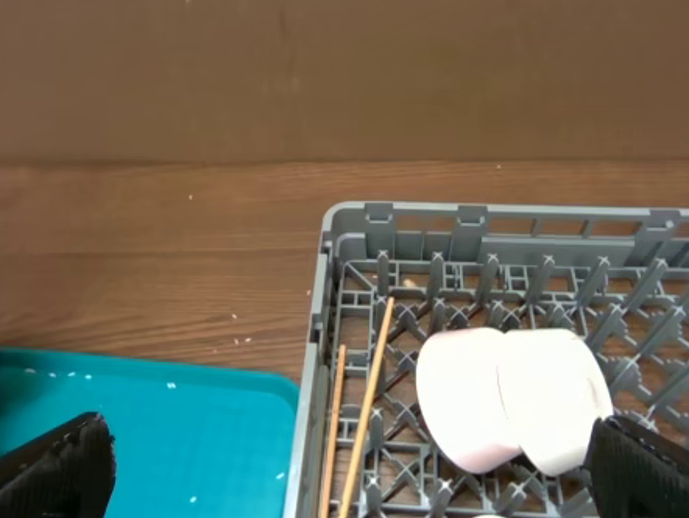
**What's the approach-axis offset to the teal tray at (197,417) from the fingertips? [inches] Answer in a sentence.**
Moving straight along its axis, the tool tip reaches the level of the teal tray at (197,417) after 12.4 inches.

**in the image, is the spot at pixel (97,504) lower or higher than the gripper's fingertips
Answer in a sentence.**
The spot at pixel (97,504) is lower in the image.

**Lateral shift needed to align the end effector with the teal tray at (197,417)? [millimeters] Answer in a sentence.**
To line the gripper up with the teal tray at (197,417), it needs to move 154 millimeters to the left.

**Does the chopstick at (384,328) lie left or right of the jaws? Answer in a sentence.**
To grasp the chopstick at (384,328), the jaws have to slide right.

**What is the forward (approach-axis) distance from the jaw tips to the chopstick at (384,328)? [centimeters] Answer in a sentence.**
The gripper's remaining advance to be level with the chopstick at (384,328) is 30.0 centimeters.

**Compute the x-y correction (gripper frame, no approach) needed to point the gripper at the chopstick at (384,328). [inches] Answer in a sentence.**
The alignment correction needed for the chopstick at (384,328) in the gripper's own frame is 1.0 inches to the right and 6.5 inches down.

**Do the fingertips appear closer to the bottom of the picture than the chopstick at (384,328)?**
Yes.

